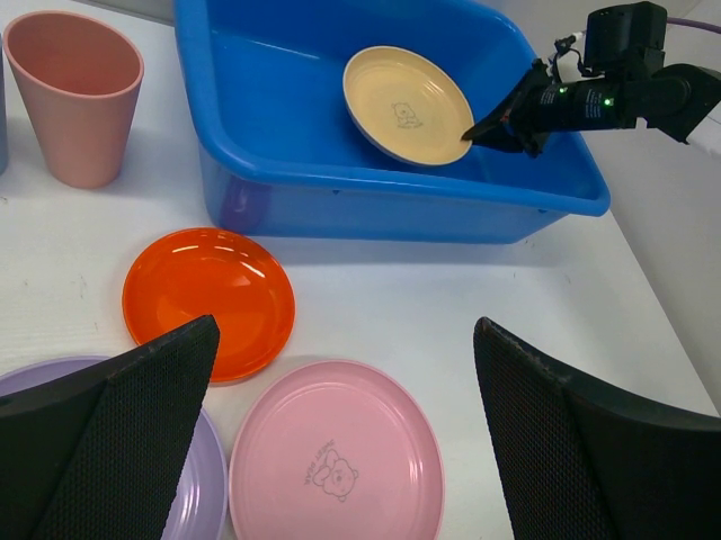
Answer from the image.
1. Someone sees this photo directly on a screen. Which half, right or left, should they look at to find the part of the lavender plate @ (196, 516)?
left
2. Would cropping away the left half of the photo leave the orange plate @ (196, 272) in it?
no
